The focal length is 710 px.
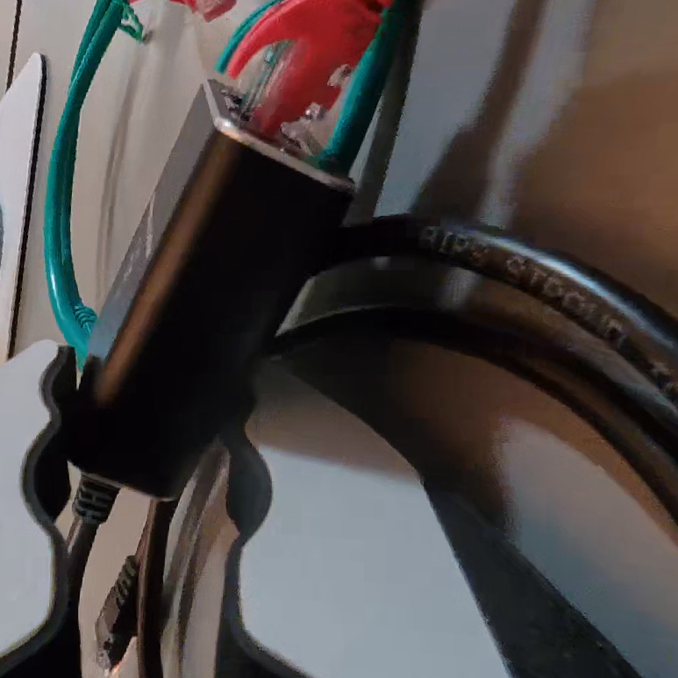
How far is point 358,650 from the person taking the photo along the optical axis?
0.231ft

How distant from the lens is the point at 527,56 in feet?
0.39

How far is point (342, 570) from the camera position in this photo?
8.0 centimetres

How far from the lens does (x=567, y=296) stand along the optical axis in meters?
0.09

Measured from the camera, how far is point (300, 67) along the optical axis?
0.10 metres

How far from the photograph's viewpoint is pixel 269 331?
107 millimetres

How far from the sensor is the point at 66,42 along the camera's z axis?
0.34 m

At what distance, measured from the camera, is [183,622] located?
0.547 ft

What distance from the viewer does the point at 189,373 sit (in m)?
0.10
